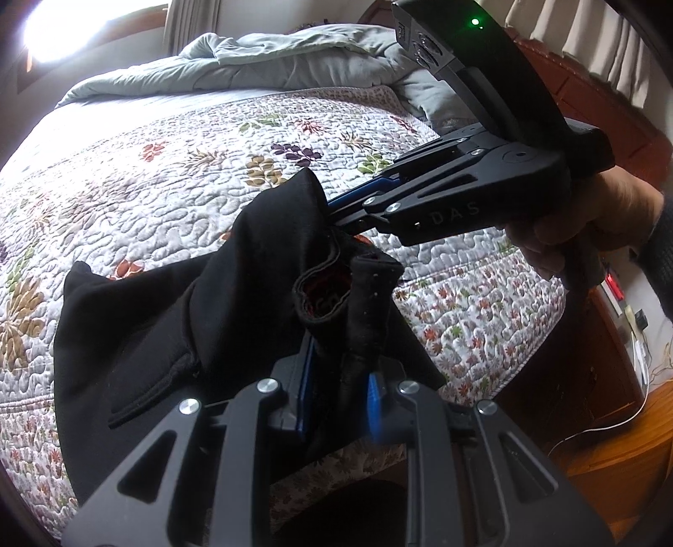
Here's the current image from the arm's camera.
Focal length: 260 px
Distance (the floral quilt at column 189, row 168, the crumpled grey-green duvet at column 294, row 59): 57.9 cm
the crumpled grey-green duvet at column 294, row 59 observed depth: 57.9 cm
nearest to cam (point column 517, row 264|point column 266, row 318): point column 266, row 318
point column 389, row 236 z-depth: 29.9 cm
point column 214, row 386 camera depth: 12.0 cm
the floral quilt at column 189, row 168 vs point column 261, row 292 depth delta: 18.9 cm
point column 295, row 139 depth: 41.4 cm
